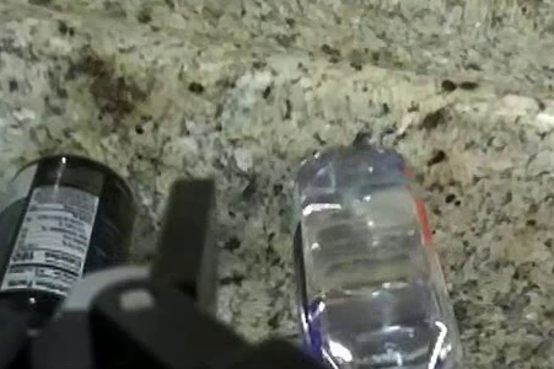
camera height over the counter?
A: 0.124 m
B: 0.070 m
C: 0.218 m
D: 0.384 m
D: 0.384 m
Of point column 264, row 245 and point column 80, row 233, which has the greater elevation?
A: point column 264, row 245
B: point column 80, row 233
B: point column 80, row 233
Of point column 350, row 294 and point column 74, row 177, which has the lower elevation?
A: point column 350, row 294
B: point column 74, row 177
B: point column 74, row 177
